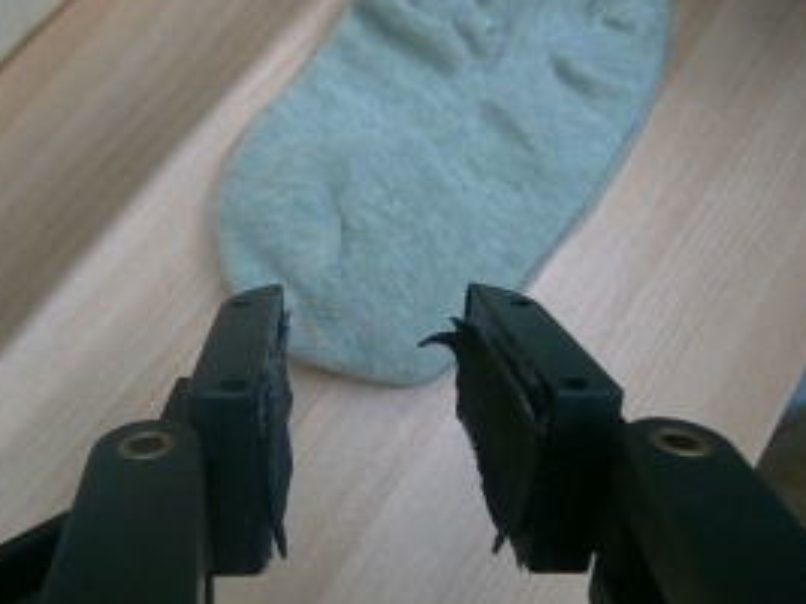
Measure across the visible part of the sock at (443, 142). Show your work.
Actual size ≈ 8.1 cm
Edges: (324, 43), (561, 239)
Size in the image = √((561 - 324)² + (239 - 43)²) = 308 px
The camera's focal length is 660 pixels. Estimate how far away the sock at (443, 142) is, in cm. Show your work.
Depth = focal length × actual size / size in the image = 660 × 8.1 / 308 = 17.4 cm
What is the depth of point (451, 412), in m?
0.164
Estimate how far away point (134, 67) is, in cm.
16.0
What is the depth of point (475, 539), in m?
0.161
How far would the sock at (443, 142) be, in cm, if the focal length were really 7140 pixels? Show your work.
Depth = focal length × actual size / size in the image = 7140 × 8.1 / 308 = 187.8 cm
